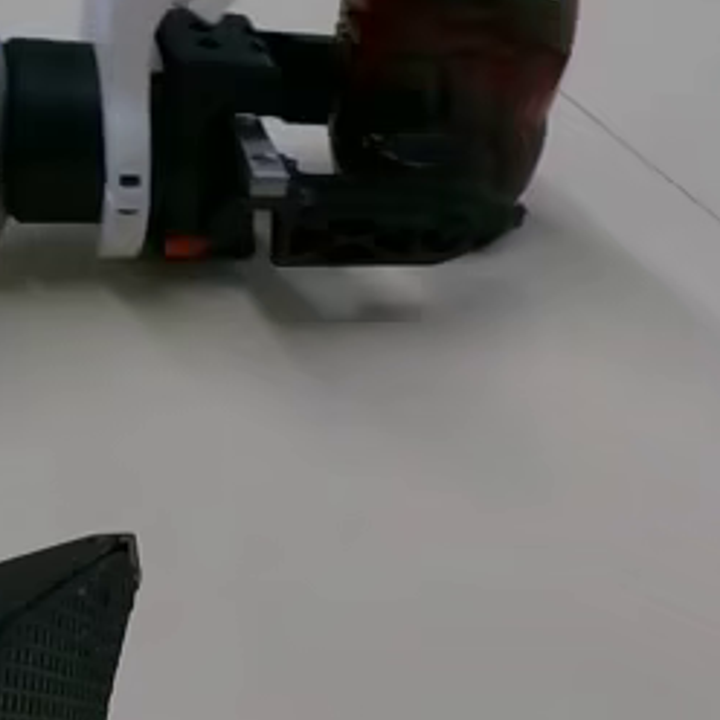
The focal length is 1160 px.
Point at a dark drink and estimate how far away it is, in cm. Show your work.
Position in the image: (457, 53)
Endpoints: (342, 39), (558, 84)
Apparent size = √((558 - 342)² + (84 - 39)²) = 221 px
Real size ≈ 6.4 cm
Distance = focal length × real size / apparent size = 1160 × 6.4 / 221 = 33.6 cm
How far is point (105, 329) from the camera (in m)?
0.321
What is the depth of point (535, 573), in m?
0.280
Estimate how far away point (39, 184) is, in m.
0.298
